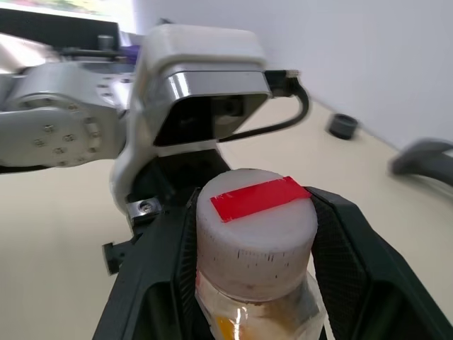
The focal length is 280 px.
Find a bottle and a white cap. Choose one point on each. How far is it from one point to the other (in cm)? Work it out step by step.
Bottle: at (258, 293), depth ≈ 8.5 cm
White cap: at (253, 256), depth ≈ 7.6 cm
Offset in the image plane ≈ 1.4 cm
Depth offset = 8.5 − 7.6 = 0.9 cm
Total distance = √(offset in the image plane² + depth offset²) = √(1.4² + 0.9²) = 1.7 cm
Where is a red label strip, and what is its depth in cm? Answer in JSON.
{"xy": [243, 202], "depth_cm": 8.6}
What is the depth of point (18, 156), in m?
0.181
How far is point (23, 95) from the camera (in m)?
0.162
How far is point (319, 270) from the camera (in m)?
0.085
